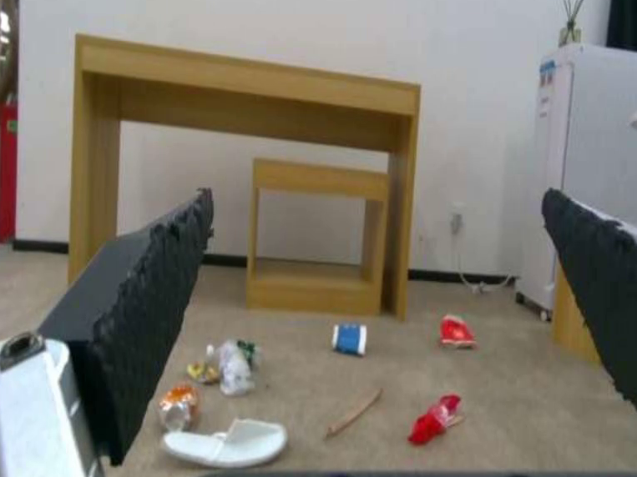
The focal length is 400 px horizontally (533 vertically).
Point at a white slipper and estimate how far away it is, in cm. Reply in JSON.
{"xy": [253, 442], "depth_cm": 85.9}
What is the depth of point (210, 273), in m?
2.053
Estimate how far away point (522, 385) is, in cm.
129.6
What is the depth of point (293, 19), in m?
2.177
